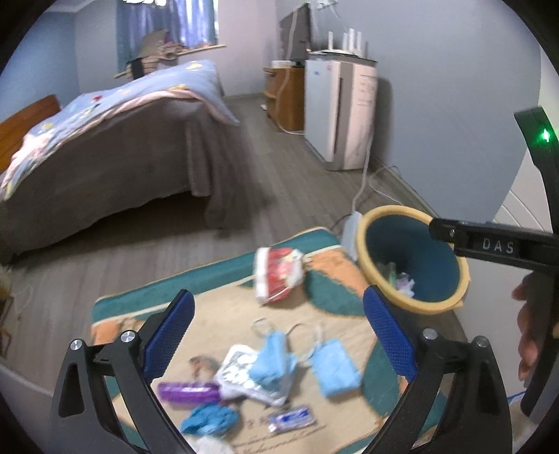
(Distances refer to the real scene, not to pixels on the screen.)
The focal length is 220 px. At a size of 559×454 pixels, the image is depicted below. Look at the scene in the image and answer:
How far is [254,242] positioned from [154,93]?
0.617m

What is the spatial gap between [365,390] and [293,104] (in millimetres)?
1595

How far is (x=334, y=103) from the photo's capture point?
81.3cm

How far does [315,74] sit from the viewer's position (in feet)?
2.845

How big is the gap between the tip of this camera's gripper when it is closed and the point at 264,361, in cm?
15.9

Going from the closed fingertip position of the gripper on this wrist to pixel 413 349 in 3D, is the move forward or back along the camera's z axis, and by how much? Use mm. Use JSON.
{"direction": "back", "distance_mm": 72}

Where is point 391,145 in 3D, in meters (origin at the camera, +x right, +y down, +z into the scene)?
(0.542, -0.415, 0.886)

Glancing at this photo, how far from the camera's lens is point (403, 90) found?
67.5 centimetres

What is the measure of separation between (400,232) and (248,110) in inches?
84.13

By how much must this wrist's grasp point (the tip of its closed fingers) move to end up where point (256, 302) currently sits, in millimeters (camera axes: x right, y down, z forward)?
(-37, 78, 192)

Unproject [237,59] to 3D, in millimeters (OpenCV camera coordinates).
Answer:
(-583, -2340, 2222)

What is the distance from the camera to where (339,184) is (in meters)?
0.967

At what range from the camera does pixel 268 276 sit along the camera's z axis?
329 millimetres

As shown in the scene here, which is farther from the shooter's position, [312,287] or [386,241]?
[386,241]

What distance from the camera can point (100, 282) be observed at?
0.585 metres

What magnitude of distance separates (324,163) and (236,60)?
8.007 ft

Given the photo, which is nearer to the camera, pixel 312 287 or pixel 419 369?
pixel 419 369

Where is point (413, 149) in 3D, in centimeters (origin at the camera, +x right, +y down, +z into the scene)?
(57.5, -35.1, 75.3)

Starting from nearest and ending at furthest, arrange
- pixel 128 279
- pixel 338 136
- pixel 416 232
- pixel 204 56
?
pixel 416 232 → pixel 128 279 → pixel 338 136 → pixel 204 56

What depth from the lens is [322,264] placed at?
0.364 m

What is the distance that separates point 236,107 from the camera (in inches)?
87.69

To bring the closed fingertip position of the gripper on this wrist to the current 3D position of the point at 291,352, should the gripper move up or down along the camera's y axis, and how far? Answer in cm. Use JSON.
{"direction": "down", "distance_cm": 13.6}

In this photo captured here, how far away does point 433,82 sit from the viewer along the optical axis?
502mm

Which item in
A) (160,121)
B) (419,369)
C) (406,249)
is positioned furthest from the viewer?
(160,121)

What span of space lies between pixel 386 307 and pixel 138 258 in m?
0.825

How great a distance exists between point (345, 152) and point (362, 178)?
0.517ft

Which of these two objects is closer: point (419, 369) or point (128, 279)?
point (419, 369)
